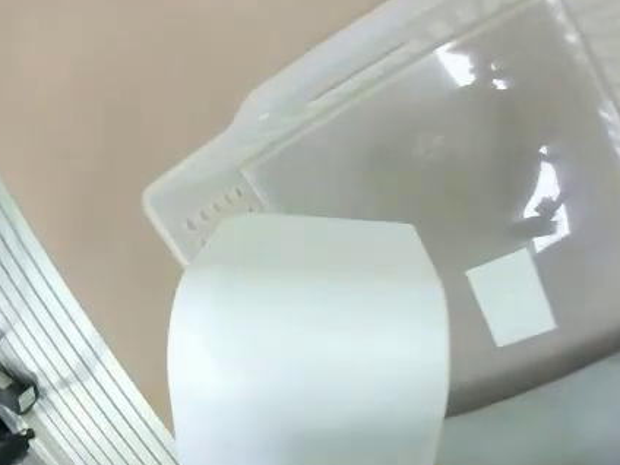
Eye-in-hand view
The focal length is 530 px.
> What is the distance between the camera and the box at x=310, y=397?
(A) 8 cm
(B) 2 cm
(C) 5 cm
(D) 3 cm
(A)
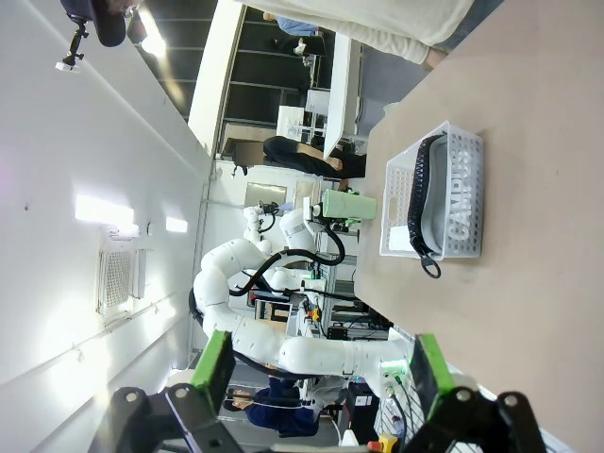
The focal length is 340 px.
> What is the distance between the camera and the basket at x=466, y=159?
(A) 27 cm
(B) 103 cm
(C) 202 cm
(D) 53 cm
(D)
